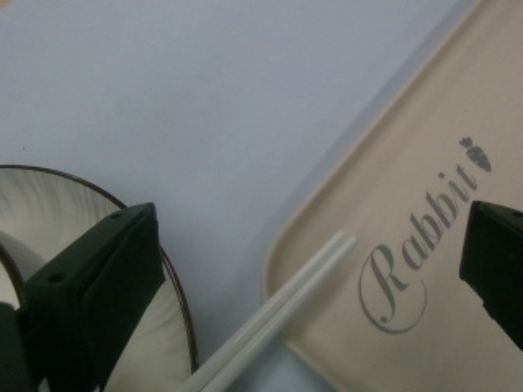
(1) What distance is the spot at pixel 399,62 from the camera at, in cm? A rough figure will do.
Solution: 20
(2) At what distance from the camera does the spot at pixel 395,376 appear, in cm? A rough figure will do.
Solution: 14
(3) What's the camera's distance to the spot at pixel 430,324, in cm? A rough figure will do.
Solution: 15
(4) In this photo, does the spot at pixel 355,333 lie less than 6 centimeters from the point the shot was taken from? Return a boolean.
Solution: false
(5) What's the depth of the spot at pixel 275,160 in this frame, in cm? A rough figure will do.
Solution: 18
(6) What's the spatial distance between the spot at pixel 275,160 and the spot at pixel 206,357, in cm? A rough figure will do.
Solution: 10
